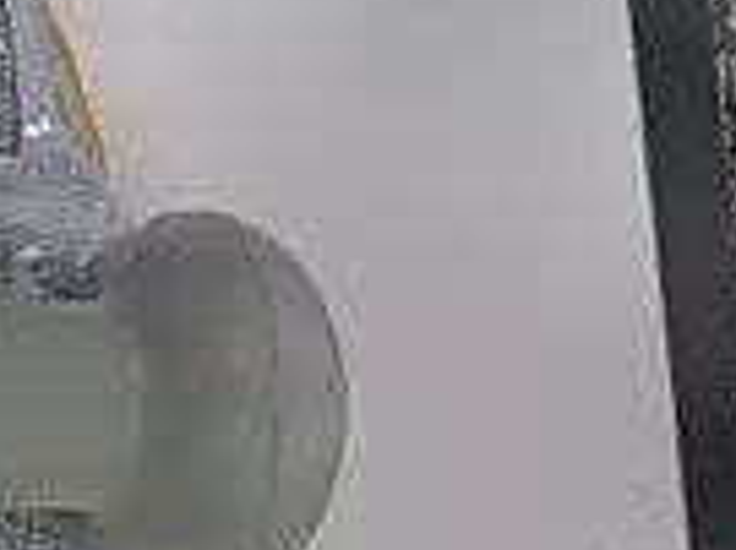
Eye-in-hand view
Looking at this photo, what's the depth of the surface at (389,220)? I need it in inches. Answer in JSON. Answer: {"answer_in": 16.5}
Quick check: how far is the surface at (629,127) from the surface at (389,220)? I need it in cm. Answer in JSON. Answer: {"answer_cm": 17.9}
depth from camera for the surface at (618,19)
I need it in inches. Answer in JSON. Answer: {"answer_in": 22.2}
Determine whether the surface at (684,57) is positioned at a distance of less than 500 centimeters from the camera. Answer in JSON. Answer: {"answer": true}
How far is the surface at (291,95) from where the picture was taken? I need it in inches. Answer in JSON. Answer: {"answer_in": 15.6}
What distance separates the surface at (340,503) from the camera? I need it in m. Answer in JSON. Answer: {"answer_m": 0.375}
